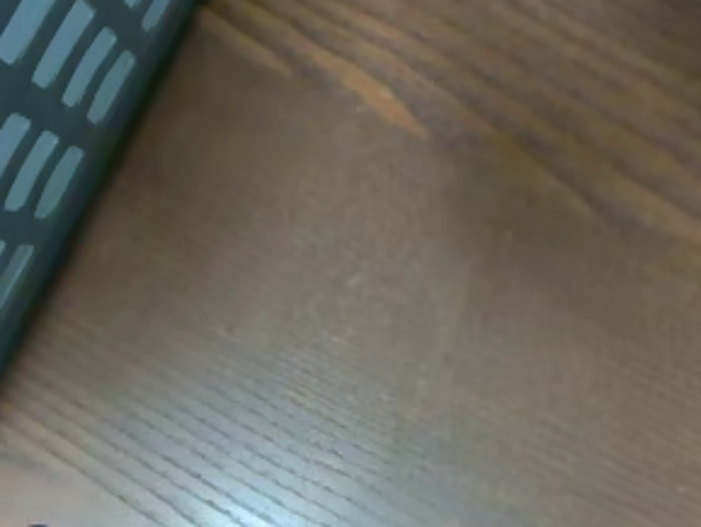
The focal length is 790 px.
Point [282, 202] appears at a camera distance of 0.32 metres.
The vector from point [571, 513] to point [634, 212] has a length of 0.12 metres.
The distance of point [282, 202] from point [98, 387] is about 0.10 metres.
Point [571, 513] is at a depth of 0.29 metres.
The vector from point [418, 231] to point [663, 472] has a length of 0.13 metres.
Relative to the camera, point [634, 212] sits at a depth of 0.30 metres.
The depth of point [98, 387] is 0.32 metres.
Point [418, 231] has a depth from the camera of 0.31 metres.
